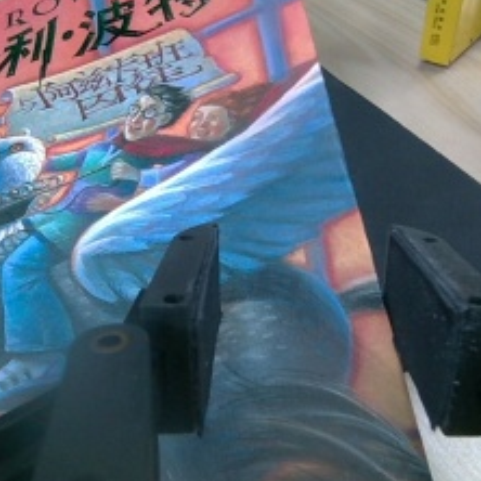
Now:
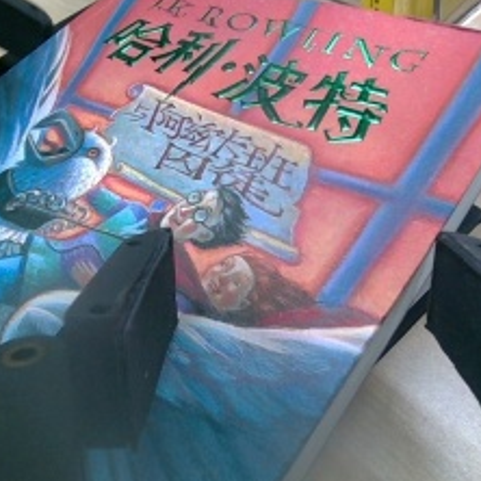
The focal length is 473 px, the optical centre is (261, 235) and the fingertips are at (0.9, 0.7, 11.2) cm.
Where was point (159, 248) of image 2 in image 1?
[210, 241]
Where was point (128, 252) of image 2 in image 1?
[184, 247]
